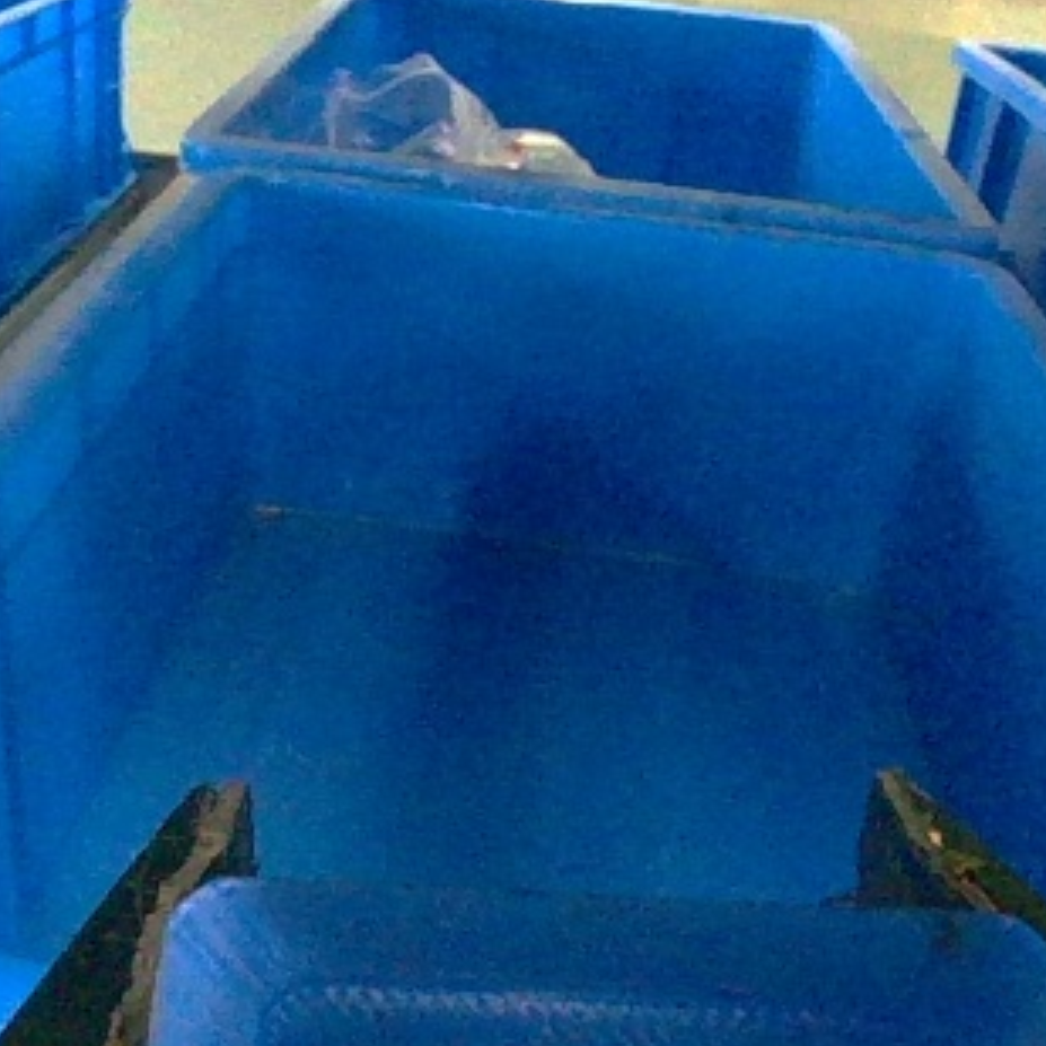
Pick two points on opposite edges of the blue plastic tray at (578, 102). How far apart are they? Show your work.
Actual size: about 34.4 cm
Edge pixels: (260, 68), (929, 141)
Size in the image = sqrt((929 - 260)^2 + (141 - 68)^2) = 673 px
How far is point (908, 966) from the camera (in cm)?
7.0
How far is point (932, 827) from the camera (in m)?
0.09
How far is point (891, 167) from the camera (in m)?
0.70
